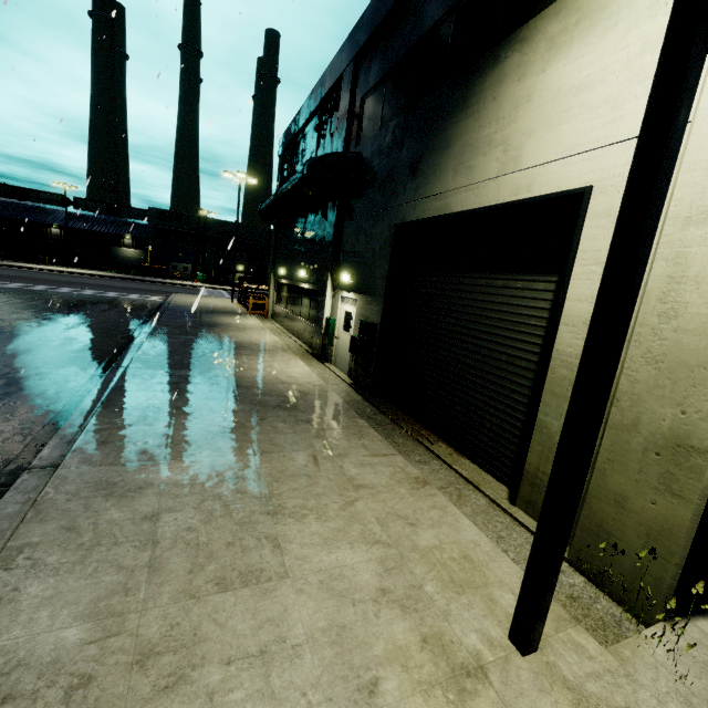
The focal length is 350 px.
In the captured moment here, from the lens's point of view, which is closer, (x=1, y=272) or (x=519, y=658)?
(x=519, y=658)

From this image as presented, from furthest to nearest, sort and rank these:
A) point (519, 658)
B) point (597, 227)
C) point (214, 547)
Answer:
point (597, 227), point (214, 547), point (519, 658)

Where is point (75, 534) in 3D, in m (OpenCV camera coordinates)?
(-2.85, 1.85, 3.62)

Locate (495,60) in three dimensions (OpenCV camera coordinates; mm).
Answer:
(2430, -5059, 6098)

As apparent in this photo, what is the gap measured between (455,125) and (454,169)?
0.89m

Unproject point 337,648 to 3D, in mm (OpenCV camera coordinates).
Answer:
(-129, 2372, 2848)

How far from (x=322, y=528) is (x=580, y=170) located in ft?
18.4

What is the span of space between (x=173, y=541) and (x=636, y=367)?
524 centimetres

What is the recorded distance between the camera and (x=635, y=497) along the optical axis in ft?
12.3

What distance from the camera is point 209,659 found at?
2.64m

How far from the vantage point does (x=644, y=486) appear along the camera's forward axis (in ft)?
12.0

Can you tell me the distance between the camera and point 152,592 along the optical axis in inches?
123

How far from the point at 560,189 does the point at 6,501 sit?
781 centimetres

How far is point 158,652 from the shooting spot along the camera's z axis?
8.70 feet

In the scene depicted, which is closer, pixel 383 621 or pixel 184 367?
pixel 383 621

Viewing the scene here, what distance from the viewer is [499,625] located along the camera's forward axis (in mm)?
3244

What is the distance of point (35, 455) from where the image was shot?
5.21 meters

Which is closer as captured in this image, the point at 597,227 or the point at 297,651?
the point at 297,651

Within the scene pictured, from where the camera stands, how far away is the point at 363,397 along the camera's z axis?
974cm

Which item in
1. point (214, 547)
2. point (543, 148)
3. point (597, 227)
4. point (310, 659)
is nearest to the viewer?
point (310, 659)

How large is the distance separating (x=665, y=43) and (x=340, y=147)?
37.7 feet

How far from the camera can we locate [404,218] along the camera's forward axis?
8.59 meters

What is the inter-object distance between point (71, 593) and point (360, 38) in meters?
14.4
